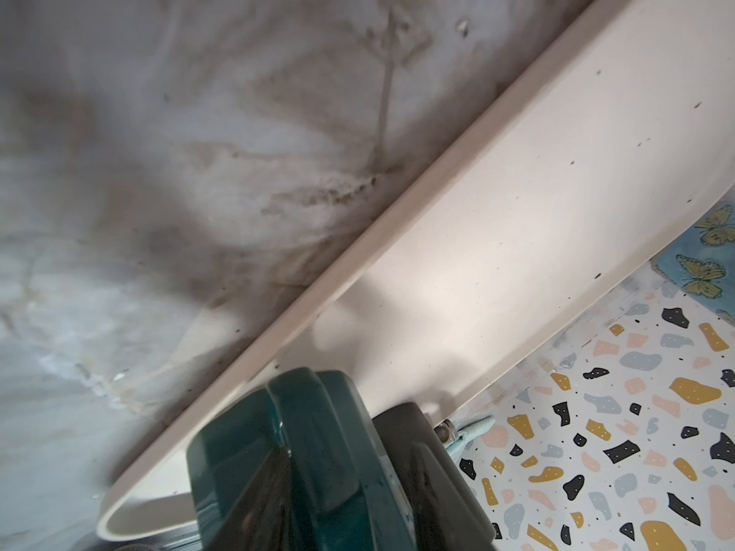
1. checking depth order, pixel (622,230) or pixel (587,391) nearer the camera? Reply in plain English.
Pixel (622,230), it seems.
2. Which of pixel (325,511) and pixel (136,27) is the camera farther from? Reply in plain English.
My answer is pixel (325,511).
3. What is the Euclidean distance between pixel (139,383) and pixel (434,266)? Reply in plain English.
Just about 11.0 cm.
4. Pixel (434,266) or pixel (139,383), farther from camera? Reply in plain English.
Pixel (434,266) is further.
